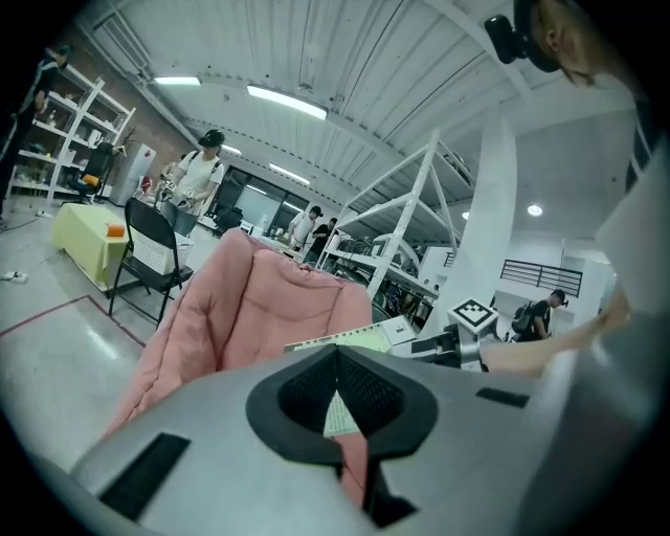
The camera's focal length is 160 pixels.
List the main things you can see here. Pink padded item, black folding chair, covered table, white shelves, ceiling lights, people, gripper
distance camera the chair near (262, 305)
Answer in cm. Number only. 52.9
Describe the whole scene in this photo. A wide-angle camera looks across a large indoor workspace with a ribbed ceiling, strip lights and white shelving. A padded pink item sits right in front of the gripper, with a black folding chair and a table with a yellow-green cover to the left. Several people are standing around the room, some wearing gear on their heads.
camera-to-spot at pixel (241, 192) minus camera-to-spot at pixel (244, 135) (cm)? Number only. 151.1
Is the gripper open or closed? The gripper's black jaws look open in the middle, though their tips come close together.
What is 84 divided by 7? 84 divided by 7 is 12.
